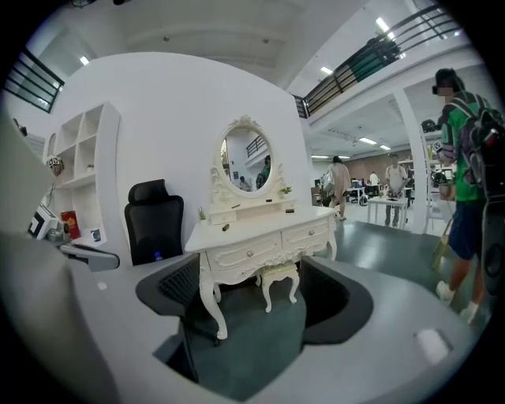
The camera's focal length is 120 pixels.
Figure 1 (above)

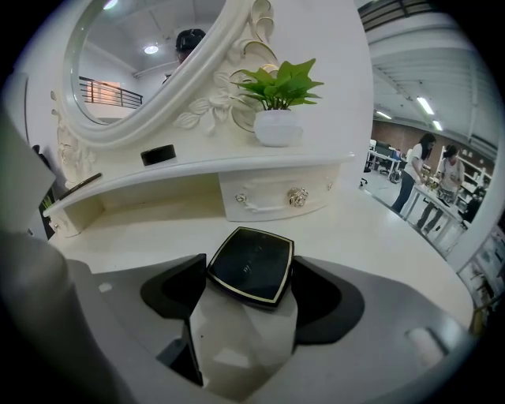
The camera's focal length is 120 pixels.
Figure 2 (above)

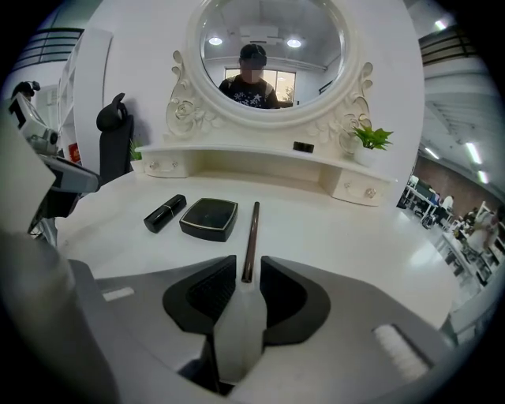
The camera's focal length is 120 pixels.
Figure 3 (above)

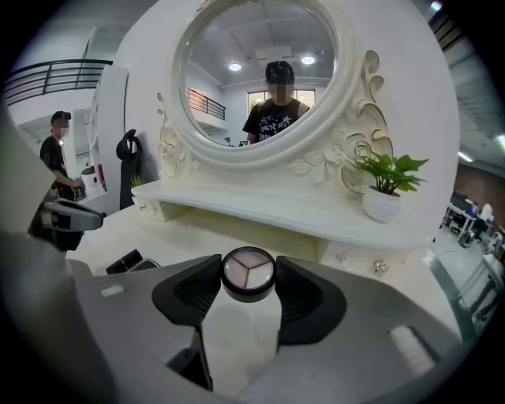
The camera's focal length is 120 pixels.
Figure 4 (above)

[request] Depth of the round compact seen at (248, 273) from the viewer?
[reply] 3.5 in
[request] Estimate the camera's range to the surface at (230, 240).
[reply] 9.6 in
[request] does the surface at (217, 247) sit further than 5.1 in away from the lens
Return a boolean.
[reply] true
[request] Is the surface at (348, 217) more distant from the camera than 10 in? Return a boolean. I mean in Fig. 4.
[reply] false
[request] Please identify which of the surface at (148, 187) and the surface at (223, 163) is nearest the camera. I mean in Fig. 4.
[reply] the surface at (223, 163)
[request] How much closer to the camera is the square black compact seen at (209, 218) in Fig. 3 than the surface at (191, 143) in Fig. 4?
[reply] 5.5 in
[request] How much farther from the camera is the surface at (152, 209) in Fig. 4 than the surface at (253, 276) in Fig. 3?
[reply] 7.1 in
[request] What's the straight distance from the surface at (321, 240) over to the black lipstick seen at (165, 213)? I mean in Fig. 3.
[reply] 8.7 in
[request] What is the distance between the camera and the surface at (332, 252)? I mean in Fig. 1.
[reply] 30.2 in
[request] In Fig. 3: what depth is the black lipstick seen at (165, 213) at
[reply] 5.7 in
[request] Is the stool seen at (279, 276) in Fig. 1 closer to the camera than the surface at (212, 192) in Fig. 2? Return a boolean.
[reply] false
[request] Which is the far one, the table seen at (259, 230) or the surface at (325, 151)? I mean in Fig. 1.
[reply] the surface at (325, 151)
